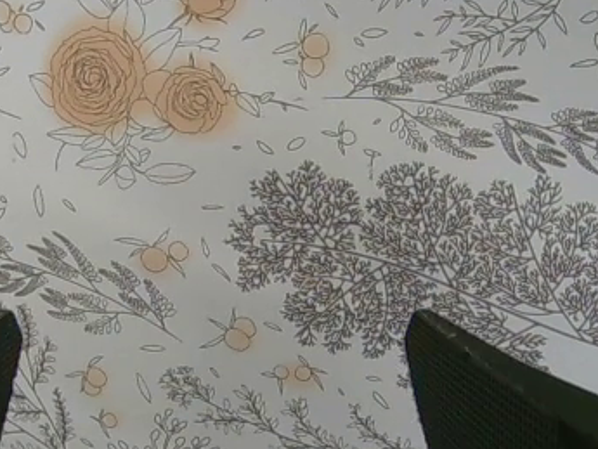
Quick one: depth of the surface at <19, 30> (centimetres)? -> 26.8 cm.
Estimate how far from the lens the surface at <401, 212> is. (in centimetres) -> 27.0 cm.
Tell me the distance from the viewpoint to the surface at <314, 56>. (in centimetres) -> 26.3 cm.
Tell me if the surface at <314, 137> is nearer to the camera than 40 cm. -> Yes.
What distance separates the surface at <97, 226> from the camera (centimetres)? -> 27.8 cm.
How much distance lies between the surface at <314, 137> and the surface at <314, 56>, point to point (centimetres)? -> 3.1 cm.
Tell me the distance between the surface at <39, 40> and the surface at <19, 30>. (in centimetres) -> 0.9 cm.
